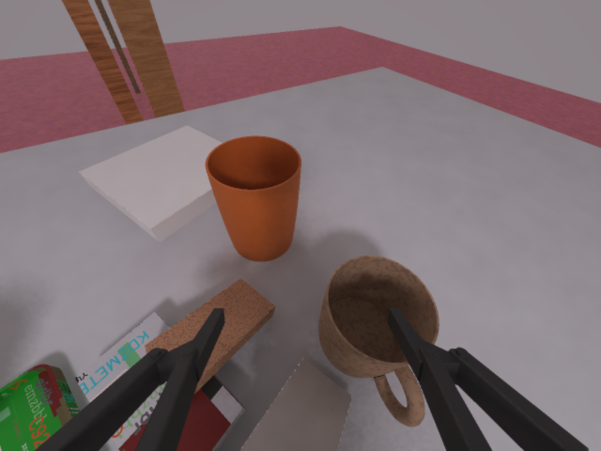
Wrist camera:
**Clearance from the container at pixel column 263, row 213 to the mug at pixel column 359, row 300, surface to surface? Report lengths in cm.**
7.2 centimeters

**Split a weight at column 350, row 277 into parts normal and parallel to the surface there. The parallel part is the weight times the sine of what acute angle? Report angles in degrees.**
88 degrees

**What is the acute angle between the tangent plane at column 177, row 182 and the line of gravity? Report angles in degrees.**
90 degrees

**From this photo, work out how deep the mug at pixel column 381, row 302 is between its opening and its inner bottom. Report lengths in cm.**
7.3 centimeters

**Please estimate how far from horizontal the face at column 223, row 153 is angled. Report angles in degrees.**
90 degrees

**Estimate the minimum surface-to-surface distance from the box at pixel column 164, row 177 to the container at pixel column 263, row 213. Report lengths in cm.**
5.1 centimeters

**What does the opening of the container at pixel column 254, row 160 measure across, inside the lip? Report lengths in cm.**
8.1 centimeters

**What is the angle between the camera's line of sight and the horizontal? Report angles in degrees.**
49 degrees

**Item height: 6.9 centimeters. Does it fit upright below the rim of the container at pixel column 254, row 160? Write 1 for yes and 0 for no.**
1

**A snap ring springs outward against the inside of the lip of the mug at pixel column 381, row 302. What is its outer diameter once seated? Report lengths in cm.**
7.6 centimeters

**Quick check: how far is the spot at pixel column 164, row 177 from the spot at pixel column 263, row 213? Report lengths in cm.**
19.9 centimeters

